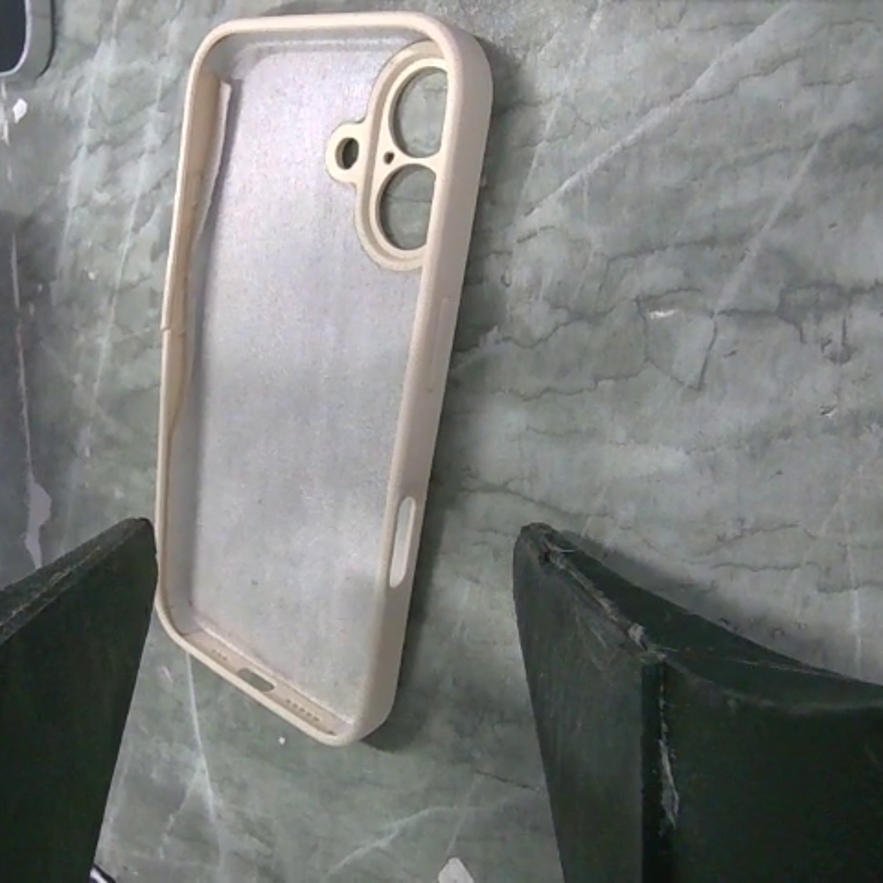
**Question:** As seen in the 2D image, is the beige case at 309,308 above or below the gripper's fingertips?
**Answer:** above

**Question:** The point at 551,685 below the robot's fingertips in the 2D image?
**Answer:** yes

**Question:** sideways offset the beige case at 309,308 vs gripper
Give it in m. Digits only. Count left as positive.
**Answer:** 0.007

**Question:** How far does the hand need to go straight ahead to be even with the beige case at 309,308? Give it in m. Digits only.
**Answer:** 0.053

